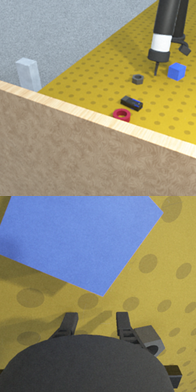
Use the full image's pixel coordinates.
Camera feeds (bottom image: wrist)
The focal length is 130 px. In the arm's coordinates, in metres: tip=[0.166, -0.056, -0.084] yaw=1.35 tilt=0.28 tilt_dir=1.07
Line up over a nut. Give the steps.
Nut: at (150, 339)
Going straight down, the gripper lands at: (95, 309)
Offset right in the image ≈ 0.053 m
Offset up in the image ≈ -0.040 m
Image right, in the arm's axes = (cos(yaw), sin(yaw)) = (cos(1.35), sin(1.35)) = (0.219, 0.976)
Image up, in the arm's axes = (-sin(yaw), cos(yaw)) = (-0.976, 0.219)
Move = offset right * image right + offset up * image up = 0.053 * (0.219, 0.976) + (-0.040) * (-0.976, 0.219) = (0.051, 0.043) m
Goal = tip + move = (0.166, -0.056) + (0.051, 0.043) = (0.217, -0.013) m
Length of the move = sqrt(0.051^2 + 0.043^2) = 0.067 m
Lined up to begin with (within 0.02 m)? 0.067 >= 0.02, so no
